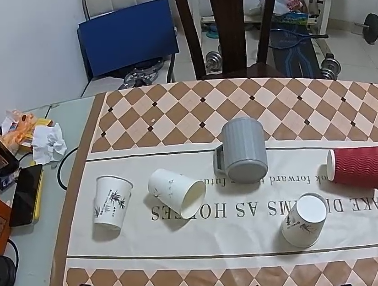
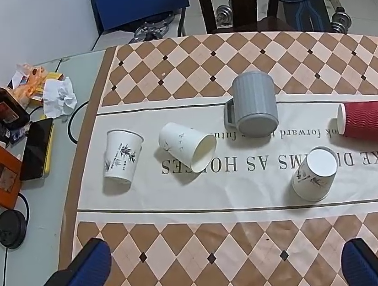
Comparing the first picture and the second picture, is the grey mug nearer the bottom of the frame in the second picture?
no
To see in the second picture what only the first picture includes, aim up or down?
up
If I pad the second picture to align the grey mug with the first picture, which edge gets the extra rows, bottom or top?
top
